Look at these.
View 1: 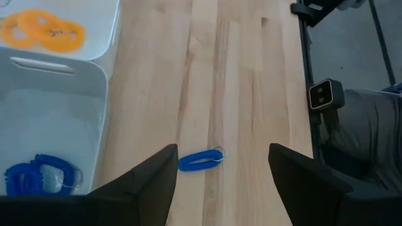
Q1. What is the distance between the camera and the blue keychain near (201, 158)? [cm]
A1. Its depth is about 28.1 centimeters.

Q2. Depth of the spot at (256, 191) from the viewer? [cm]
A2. It's roughly 29.2 centimeters from the lens.

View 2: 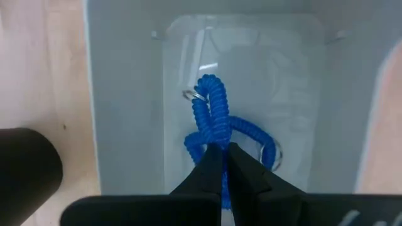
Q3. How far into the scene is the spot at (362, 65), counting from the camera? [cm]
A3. Approximately 14.6 centimeters.

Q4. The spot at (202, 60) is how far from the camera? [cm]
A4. Somewhere near 16.3 centimeters.

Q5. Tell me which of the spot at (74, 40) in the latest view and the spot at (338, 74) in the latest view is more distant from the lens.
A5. The spot at (74, 40) in the latest view is farther.

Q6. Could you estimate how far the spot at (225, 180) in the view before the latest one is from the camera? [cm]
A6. It's roughly 28.5 centimeters from the lens.

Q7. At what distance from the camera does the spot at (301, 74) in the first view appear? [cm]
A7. Close to 39.0 centimeters.

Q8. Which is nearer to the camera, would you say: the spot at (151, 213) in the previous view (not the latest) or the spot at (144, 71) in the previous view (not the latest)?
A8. Looks like the spot at (151, 213) in the previous view (not the latest).

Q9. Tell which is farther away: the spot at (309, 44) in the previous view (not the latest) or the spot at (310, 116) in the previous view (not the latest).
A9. Looks like the spot at (309, 44) in the previous view (not the latest).

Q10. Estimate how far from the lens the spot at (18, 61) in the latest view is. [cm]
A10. That's 19.4 centimeters.

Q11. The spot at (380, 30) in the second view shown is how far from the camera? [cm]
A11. I'd estimate 14.1 centimeters.

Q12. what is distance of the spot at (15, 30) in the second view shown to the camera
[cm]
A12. About 18.8 centimeters.

